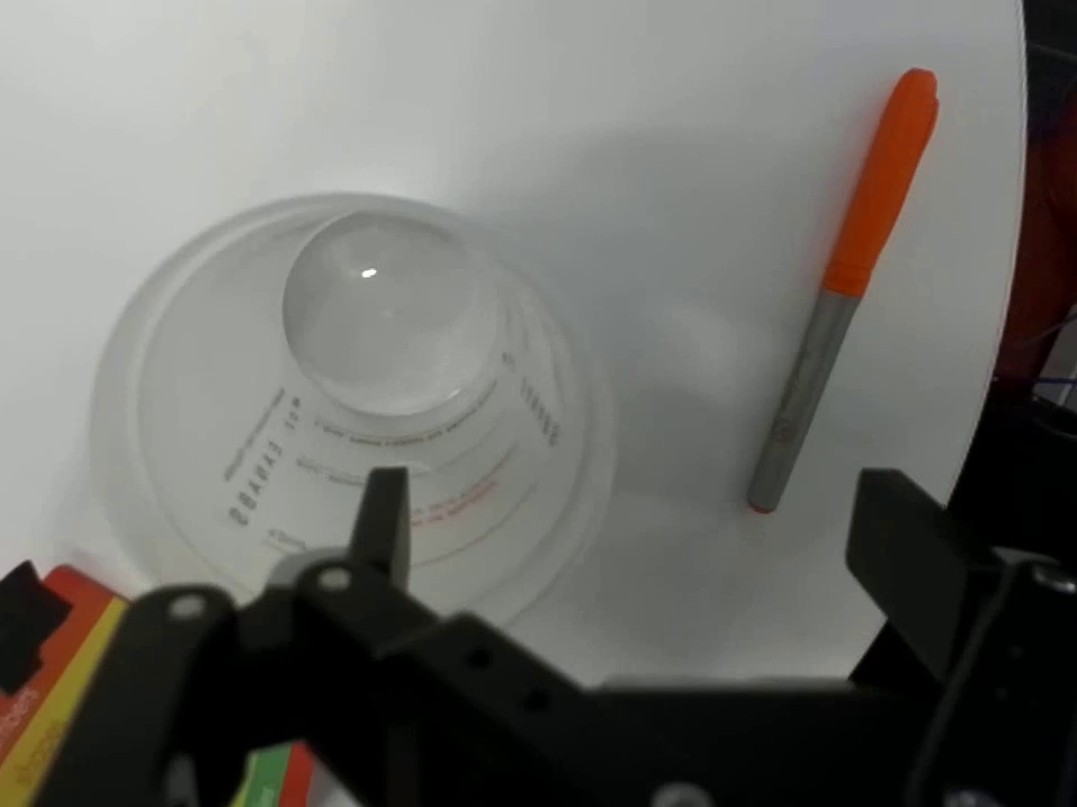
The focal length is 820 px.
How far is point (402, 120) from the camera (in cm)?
23.6
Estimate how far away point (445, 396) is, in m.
0.264
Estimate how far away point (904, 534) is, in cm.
14.2
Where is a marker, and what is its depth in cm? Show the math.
Pixel: (831, 307)
Edge pixels: (753, 507), (928, 70)
Span in the image = sqrt((928 - 753)^2 + (507 - 70)^2) = 471 px
True span: about 14.1 cm
Depth = focal length * true span / span in the image = 820 * 14.1 / 471 = 24.5 cm
